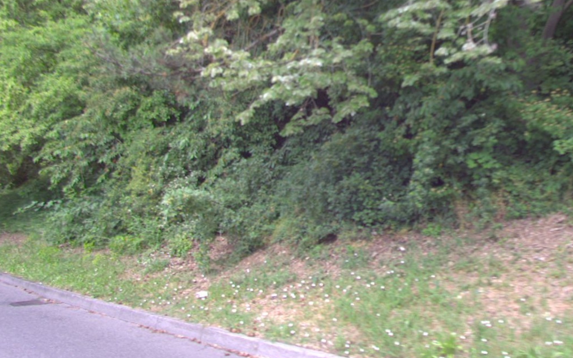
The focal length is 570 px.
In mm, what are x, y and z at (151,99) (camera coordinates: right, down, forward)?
(-2786, -1622, 12515)

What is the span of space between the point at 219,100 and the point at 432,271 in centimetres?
585

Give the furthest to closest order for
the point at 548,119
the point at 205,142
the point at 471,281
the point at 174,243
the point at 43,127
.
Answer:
1. the point at 43,127
2. the point at 205,142
3. the point at 174,243
4. the point at 548,119
5. the point at 471,281

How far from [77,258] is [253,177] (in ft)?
15.7

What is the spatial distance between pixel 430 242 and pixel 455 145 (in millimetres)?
1232

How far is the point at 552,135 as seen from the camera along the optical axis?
6.80 metres

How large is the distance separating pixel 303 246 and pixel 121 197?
5397 millimetres

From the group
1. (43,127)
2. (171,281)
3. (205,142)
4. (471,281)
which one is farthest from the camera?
(43,127)

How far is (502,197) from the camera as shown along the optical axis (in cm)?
689

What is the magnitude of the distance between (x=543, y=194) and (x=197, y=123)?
23.5ft

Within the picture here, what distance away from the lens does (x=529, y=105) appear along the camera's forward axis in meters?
6.48

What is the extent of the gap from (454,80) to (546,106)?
1.11 metres

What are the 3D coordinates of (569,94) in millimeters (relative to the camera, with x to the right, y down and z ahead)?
(4276, -1257, 8172)

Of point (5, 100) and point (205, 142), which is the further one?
point (5, 100)

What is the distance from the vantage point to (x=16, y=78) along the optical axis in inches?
629

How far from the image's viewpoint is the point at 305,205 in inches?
324

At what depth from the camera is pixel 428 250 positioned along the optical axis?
6.73m

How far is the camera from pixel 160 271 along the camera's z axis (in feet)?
30.8

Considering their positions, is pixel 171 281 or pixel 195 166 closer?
pixel 171 281

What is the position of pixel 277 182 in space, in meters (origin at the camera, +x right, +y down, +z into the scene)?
(-0.13, 0.06, 9.89)

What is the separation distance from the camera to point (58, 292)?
9807 millimetres

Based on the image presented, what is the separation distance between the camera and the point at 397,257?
6838mm
